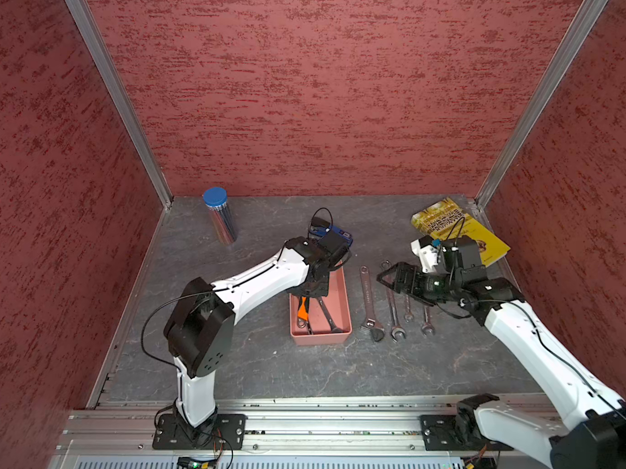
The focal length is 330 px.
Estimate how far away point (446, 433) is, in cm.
74.9
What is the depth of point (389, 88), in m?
0.932
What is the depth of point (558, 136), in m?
0.895
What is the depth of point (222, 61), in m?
0.879
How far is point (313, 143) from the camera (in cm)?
108.1
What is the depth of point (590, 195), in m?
0.795
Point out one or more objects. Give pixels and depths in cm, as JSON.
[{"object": "long silver combination wrench", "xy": [371, 320], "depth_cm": 92.7}, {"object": "blue capped clear tube", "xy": [215, 198], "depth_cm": 95.4}, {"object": "aluminium front rail frame", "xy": [344, 453], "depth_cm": 73.5}]
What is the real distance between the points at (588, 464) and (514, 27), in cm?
90.7
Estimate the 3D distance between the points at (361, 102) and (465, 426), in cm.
84.1
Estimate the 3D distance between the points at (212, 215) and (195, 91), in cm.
36.1
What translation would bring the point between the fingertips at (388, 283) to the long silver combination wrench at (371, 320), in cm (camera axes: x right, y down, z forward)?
-1.7, 12.5, 12.9
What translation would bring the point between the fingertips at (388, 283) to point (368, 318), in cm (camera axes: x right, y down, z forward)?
-2.6, 12.1, 13.2
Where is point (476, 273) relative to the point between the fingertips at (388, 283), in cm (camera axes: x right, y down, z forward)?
12.1, -5.0, -18.2
